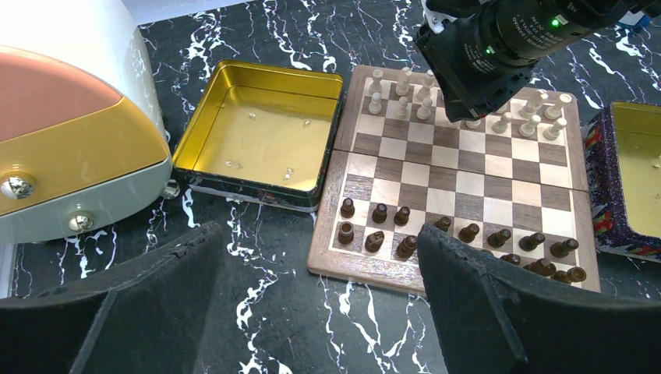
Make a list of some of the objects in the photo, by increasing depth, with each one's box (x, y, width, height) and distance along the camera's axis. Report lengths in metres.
1. dark brown chess piece: [365, 231, 19, 21], 0.323 m
2. dark brown chess piece: [396, 235, 21, 24], 0.324 m
3. dark brown chess piece: [338, 222, 16, 23], 0.329 m
4. dark brown chess piece: [550, 238, 29, 20], 0.330 m
5. dark brown chess piece: [519, 232, 27, 20], 0.335 m
6. dark brown chess piece: [487, 229, 24, 20], 0.335 m
7. dark brown chess piece: [372, 203, 15, 21], 0.348 m
8. dark brown chess piece: [394, 206, 16, 20], 0.352 m
9. dark brown chess piece: [341, 198, 14, 20], 0.356 m
10. wooden chessboard: [308, 65, 291, 229], 0.386 m
11. light wooden chess piece: [543, 118, 24, 22], 0.393 m
12. light wooden chess piece: [519, 115, 22, 23], 0.398 m
13. light wooden chess piece: [544, 94, 28, 26], 0.409 m
14. light wooden chess piece: [368, 93, 14, 22], 0.419 m
15. light wooden chess piece: [369, 69, 15, 26], 0.431 m

